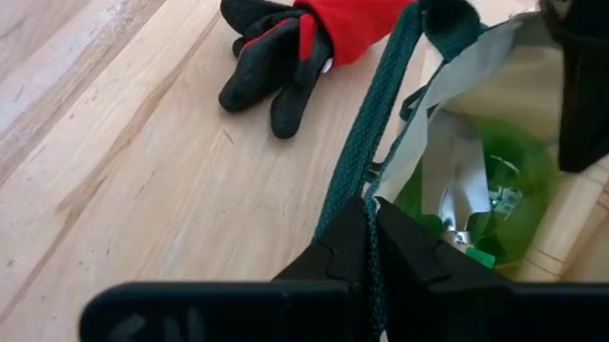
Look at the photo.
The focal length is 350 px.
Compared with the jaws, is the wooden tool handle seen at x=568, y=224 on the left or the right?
right
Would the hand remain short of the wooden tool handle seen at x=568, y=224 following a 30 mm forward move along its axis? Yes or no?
yes
